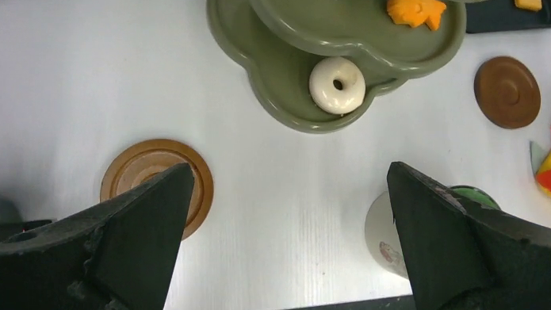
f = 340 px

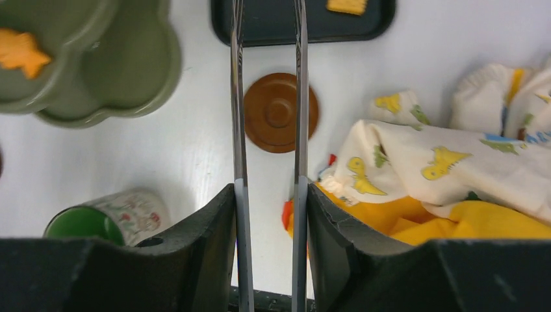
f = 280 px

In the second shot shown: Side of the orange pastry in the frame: left.
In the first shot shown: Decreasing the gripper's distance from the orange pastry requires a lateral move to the right.
